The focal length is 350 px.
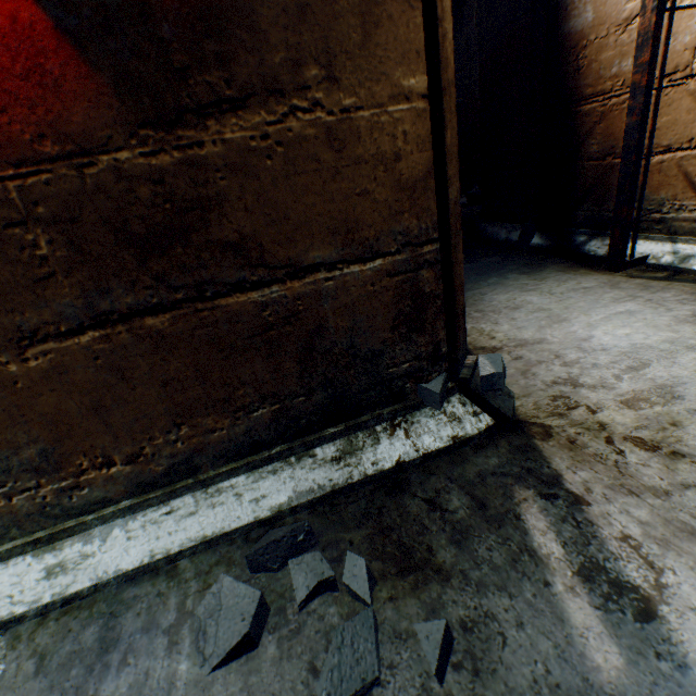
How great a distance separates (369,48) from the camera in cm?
71

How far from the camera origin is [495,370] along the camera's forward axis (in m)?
1.06

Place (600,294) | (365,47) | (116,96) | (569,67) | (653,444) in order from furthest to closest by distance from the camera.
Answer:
(569,67) > (600,294) > (653,444) > (365,47) > (116,96)

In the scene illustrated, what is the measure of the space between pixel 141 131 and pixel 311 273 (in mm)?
417

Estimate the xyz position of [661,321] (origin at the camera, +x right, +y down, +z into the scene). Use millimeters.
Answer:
(1373, -117, 1522)

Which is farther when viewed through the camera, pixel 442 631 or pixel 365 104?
pixel 365 104

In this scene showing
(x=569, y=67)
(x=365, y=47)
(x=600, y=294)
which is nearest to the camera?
(x=365, y=47)

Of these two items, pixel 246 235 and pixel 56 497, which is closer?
pixel 246 235

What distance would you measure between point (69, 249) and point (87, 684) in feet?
2.87

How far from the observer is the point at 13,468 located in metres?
0.80

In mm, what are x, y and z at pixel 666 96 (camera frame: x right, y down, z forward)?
(1674, -1325, 1831)

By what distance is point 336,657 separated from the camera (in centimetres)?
62

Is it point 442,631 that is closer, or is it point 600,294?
point 442,631

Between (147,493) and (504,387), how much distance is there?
3.67ft

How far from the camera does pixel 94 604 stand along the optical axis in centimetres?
86

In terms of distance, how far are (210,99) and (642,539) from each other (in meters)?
1.26

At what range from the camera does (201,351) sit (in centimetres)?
83

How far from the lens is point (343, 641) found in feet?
2.09

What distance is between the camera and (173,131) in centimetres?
66

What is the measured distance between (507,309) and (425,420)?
117 centimetres

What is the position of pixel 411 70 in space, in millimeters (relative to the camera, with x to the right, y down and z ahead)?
(137, -598, 750)

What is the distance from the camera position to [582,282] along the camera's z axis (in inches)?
81.8

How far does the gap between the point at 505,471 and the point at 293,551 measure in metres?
0.61
